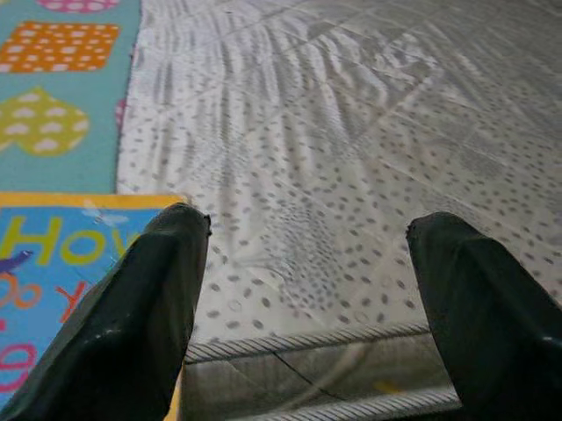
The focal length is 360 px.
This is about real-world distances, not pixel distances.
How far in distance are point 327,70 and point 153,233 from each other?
0.503 m

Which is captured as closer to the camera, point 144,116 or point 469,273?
point 469,273

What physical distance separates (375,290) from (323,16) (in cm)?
55.9

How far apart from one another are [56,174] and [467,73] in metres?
0.592

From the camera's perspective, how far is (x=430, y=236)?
0.291 ft

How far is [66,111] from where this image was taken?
0.396 m

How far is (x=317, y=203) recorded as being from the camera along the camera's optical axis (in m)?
0.349

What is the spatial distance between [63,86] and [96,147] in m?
0.129

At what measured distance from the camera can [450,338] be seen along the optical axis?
0.080 metres

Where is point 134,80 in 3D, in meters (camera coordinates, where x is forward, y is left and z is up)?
(0.455, 0.188, 0.163)

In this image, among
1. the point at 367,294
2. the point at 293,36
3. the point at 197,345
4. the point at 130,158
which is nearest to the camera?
the point at 197,345

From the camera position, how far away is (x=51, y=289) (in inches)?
9.75

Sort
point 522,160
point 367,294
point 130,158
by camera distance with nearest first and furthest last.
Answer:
point 367,294
point 130,158
point 522,160

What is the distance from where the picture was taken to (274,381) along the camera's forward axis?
25.4 centimetres

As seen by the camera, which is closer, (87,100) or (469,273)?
(469,273)

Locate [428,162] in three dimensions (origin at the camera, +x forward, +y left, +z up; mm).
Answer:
(410, -168, 52)

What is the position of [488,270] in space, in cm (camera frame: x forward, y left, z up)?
(6.8, -3.9, -1.2)

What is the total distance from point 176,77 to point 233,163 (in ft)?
0.589

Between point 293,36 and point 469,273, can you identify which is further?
point 293,36

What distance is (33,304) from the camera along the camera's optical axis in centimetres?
23.9

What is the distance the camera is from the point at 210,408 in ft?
0.812

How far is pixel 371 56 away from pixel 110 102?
0.396 m

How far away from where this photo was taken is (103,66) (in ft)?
1.529
